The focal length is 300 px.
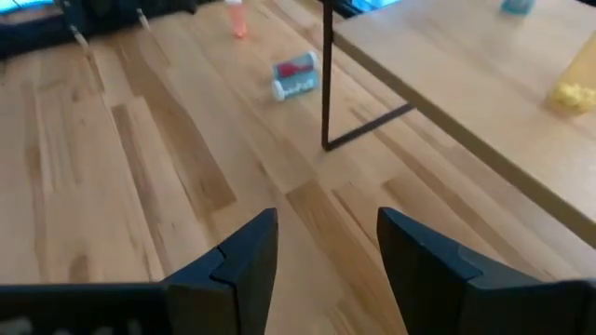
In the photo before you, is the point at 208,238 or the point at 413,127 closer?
the point at 208,238

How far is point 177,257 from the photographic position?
0.911 ft

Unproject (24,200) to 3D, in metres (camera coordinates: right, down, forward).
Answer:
(-0.298, 0.035, 0.318)

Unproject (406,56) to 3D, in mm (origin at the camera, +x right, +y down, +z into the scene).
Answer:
(72, -79, 211)

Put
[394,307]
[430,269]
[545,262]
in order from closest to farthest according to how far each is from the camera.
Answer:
[430,269] < [394,307] < [545,262]

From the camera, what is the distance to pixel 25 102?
0.418 m

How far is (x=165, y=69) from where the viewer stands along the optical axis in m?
0.460

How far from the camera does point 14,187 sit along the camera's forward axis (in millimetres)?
329

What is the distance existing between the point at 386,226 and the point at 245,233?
4.4 centimetres

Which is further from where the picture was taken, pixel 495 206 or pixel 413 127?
pixel 413 127

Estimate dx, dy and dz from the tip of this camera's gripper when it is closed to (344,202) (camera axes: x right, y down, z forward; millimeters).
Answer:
(30, 17, 202)

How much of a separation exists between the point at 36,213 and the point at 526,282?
40.7 cm

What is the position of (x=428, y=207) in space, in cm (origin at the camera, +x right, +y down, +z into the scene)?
(12.6, 4.0, 30.7)

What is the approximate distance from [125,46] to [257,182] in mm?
379

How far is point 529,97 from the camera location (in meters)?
0.182

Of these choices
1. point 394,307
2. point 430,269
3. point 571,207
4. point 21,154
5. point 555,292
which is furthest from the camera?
point 21,154

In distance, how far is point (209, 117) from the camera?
1.283 ft

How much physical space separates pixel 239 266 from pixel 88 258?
291 mm

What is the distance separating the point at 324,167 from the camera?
33.9cm

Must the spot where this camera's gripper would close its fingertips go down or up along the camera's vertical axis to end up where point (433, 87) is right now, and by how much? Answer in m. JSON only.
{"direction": "up", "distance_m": 0.069}

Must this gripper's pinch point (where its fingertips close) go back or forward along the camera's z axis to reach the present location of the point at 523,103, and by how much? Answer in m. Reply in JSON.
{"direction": "forward", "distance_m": 0.070}

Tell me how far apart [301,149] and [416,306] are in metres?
0.286

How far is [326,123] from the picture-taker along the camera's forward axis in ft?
1.053

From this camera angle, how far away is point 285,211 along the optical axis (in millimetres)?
305

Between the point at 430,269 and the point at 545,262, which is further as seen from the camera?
the point at 545,262

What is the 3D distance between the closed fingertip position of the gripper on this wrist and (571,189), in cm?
12.0

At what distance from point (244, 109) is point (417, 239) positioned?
1.160 feet
